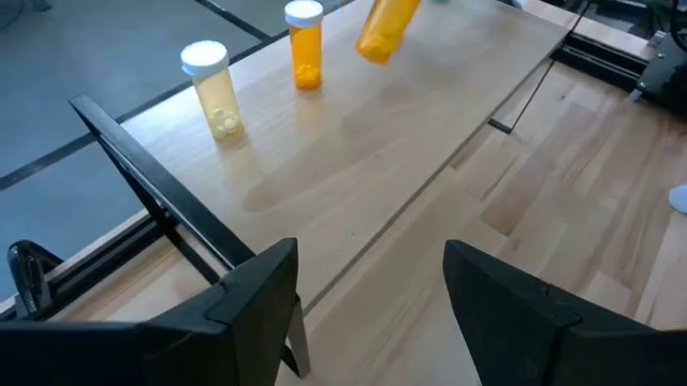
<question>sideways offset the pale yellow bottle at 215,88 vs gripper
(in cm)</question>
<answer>For the pale yellow bottle at 215,88: 9.1 centimetres left.</answer>
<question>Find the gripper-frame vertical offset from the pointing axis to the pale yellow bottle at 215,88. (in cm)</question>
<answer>The TCP, moving up or down in the gripper's frame to center on the pale yellow bottle at 215,88, needs to go 4.5 centimetres up.</answer>
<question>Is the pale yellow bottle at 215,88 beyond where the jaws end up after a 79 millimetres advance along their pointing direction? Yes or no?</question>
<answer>Yes</answer>
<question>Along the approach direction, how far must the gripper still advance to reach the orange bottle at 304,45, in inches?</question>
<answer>That'd be 7.0 inches.</answer>
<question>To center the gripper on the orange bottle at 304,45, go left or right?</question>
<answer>Easy: left.</answer>
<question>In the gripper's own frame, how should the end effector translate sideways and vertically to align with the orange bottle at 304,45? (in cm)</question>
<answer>In the gripper's own frame, pointing the fingers straight at the orange bottle at 304,45 calls for a shift of 4.1 centimetres left and 7.2 centimetres up.</answer>
